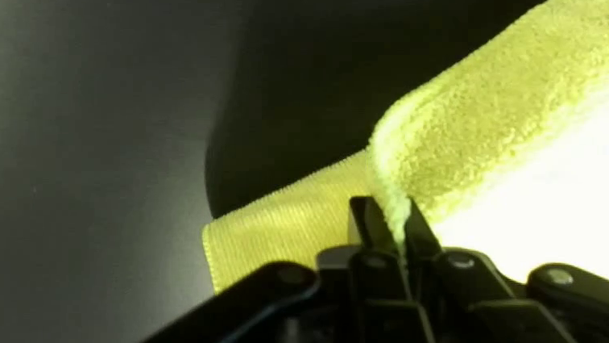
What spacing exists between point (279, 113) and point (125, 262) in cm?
10.4

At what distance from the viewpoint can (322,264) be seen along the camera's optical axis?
14.4 centimetres

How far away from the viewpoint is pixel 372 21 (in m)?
0.223

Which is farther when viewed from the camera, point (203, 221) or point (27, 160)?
point (203, 221)

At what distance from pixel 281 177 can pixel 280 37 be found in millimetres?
62

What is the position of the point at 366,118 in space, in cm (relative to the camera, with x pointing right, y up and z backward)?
(2.5, 2.2, -24.3)

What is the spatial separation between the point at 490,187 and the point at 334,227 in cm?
4.8

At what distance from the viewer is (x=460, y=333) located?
0.118m

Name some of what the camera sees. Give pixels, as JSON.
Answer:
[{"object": "cloth", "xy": [507, 88]}]

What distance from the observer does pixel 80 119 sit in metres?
0.236

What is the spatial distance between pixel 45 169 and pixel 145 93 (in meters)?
0.057

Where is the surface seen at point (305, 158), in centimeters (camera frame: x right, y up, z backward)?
(0.0, 0.6, -25.1)

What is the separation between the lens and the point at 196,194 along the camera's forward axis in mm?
257

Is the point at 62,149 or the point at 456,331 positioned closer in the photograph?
the point at 456,331

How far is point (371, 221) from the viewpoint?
0.505 ft

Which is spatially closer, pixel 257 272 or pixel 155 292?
pixel 257 272

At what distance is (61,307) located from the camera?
0.931 ft

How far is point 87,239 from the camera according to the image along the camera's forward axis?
265 millimetres
